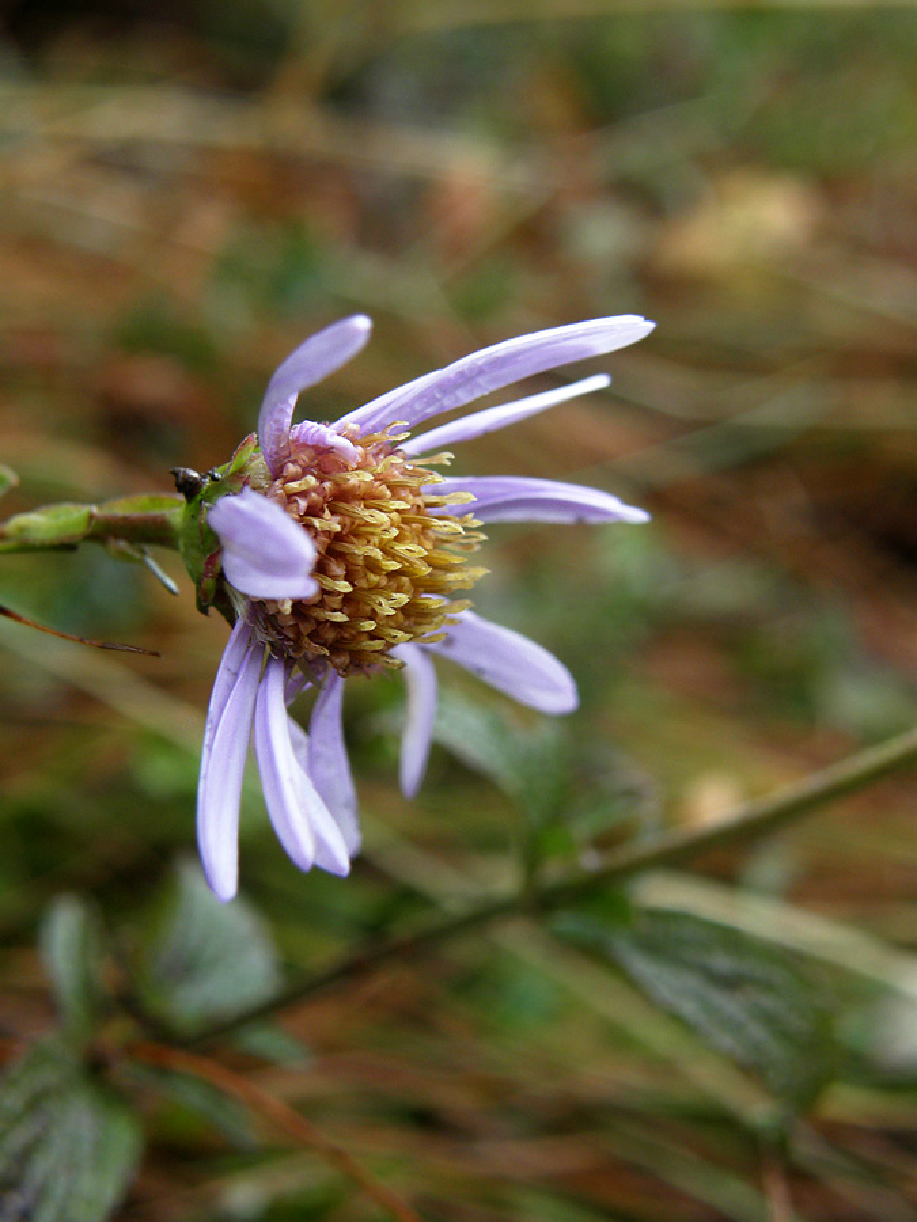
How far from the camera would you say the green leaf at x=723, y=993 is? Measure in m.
Depth: 0.088 m.
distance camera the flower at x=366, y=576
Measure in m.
Estimated at 0.075 m.
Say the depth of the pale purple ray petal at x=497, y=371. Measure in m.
0.074 m.
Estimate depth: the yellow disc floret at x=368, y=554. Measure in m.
Around 0.074 m.
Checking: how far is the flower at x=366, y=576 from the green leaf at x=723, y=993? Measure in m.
About 0.033 m.
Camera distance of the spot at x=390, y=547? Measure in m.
The camera is 0.076 m from the spot at x=390, y=547.
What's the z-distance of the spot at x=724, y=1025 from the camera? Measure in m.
0.086 m or so.
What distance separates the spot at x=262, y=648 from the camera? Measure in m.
Approximately 0.074 m.
